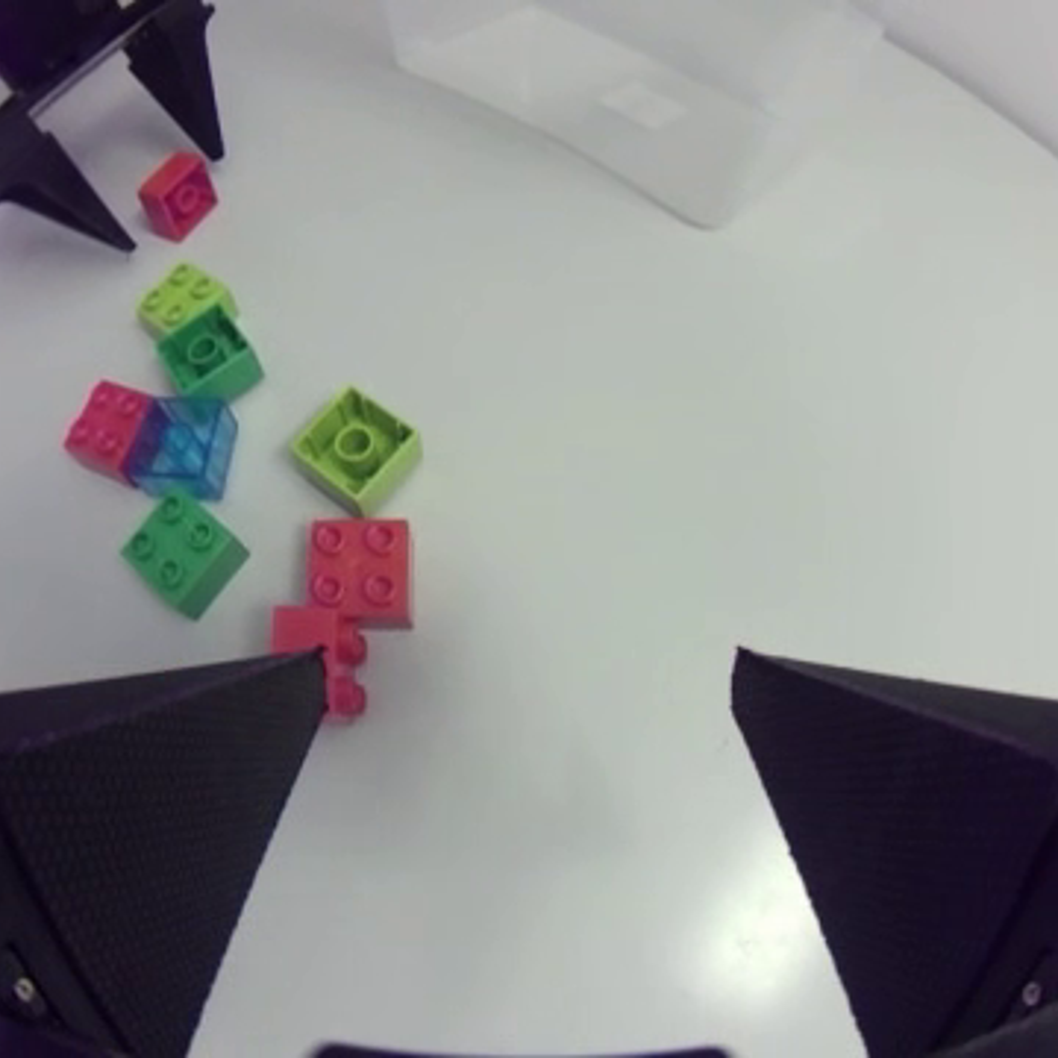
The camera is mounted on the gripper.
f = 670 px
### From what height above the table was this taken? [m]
0.214

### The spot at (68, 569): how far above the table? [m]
0.000

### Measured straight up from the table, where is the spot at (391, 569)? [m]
0.019

